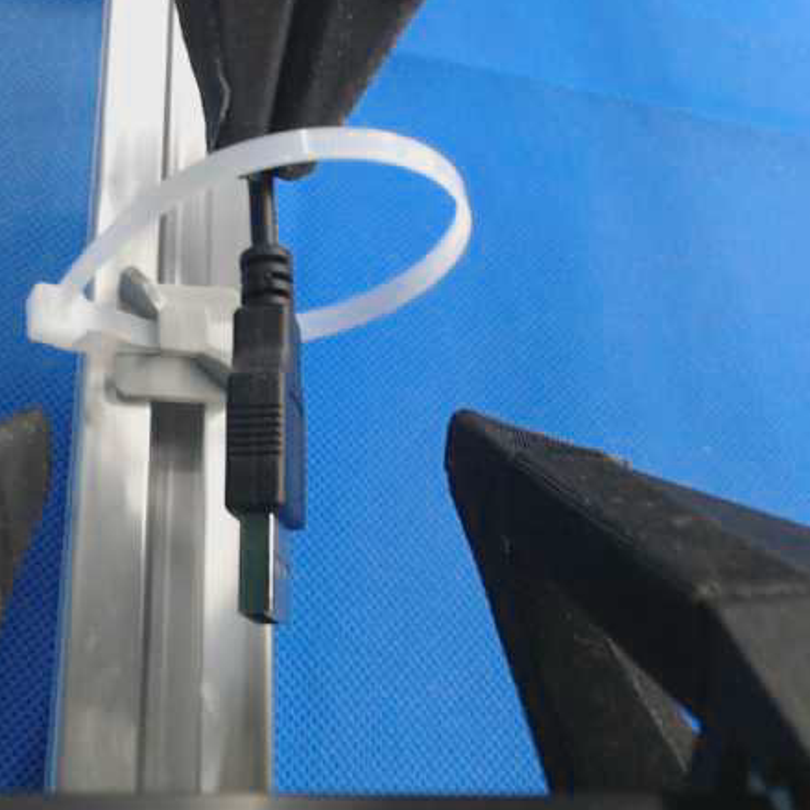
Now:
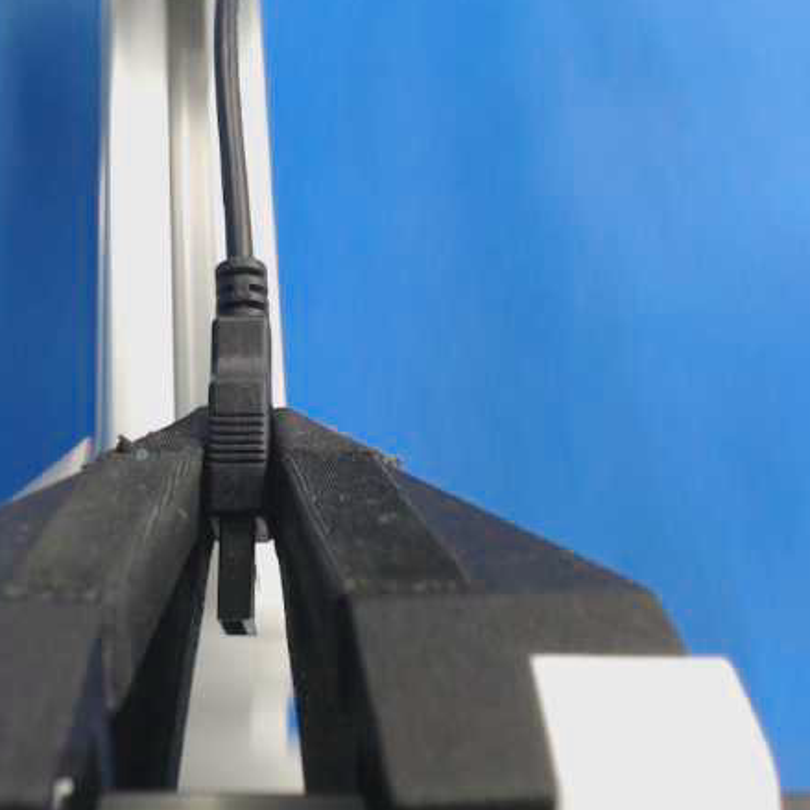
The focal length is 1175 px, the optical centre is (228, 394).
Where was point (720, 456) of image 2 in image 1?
out of view
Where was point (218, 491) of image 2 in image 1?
moved
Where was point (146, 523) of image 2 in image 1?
on the gripper
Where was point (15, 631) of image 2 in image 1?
on the gripper
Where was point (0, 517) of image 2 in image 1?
on the gripper
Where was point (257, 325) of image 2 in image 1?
moved
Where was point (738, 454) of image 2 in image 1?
out of view
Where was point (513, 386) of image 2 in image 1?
out of view
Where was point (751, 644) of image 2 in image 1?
out of view
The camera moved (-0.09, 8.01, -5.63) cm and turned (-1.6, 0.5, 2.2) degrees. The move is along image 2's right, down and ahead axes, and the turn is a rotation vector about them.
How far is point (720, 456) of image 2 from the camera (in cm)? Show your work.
Match in image 1: out of view, so can't triangulate
Depth by eye ≈ 24.1 cm
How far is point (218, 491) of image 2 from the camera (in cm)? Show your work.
Match in image 1: it moved, so can't triangulate
Depth by eye ≈ 13.5 cm
